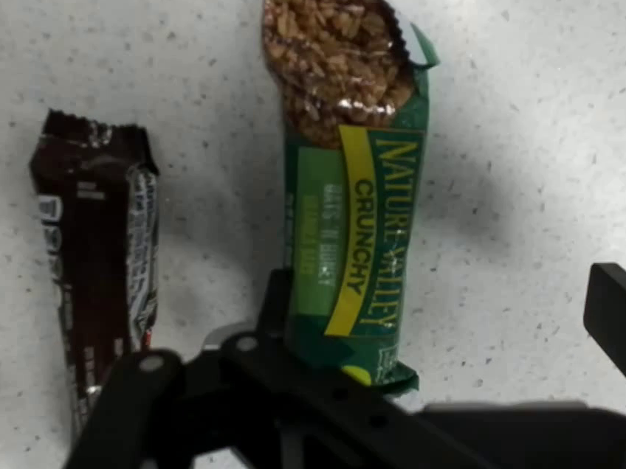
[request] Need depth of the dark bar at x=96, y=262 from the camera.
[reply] Estimated at 15.5 centimeters.
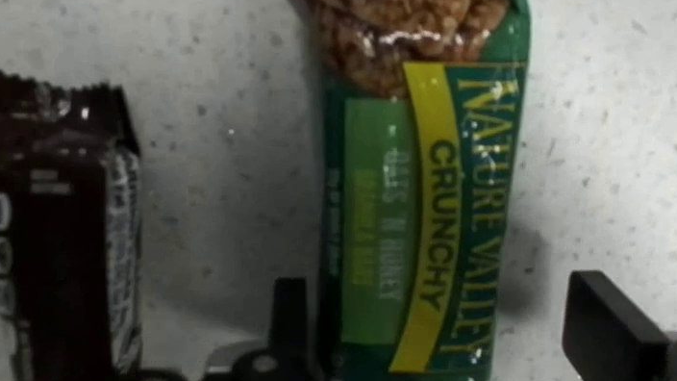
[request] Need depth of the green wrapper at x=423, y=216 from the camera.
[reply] Estimated at 14.3 centimeters.
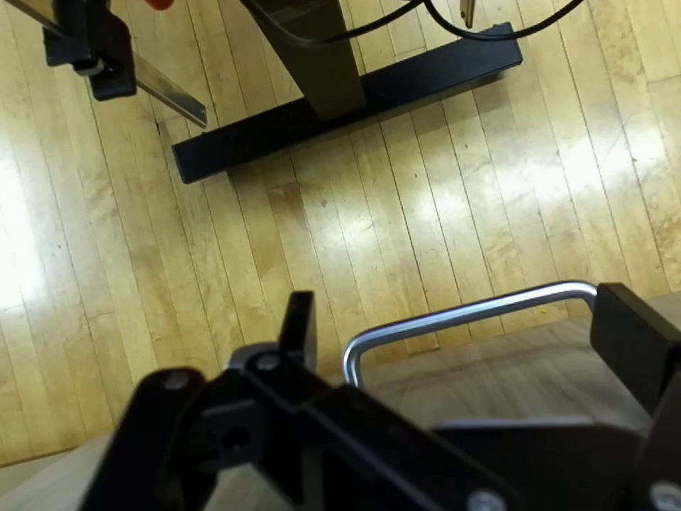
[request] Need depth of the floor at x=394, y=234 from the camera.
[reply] Estimated at 93.8 centimeters.
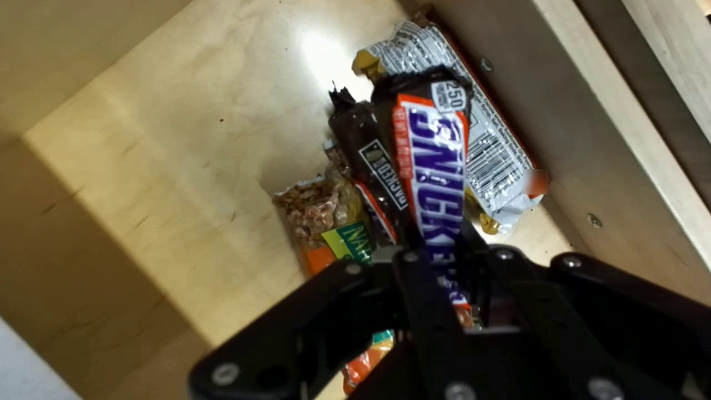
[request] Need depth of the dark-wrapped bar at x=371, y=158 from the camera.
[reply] Estimated at 19.1 centimeters.
